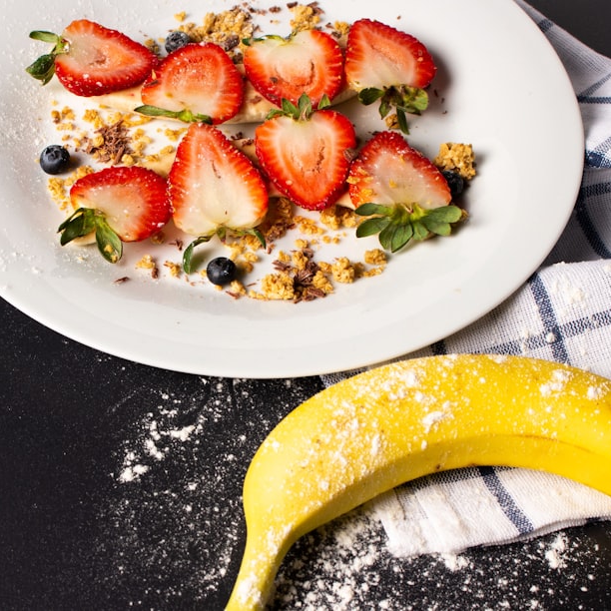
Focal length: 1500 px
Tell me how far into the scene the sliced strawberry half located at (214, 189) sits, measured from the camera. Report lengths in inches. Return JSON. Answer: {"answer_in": 20.5}
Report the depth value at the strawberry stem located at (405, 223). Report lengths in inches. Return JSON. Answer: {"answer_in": 20.3}
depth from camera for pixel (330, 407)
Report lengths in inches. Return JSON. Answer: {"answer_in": 18.2}
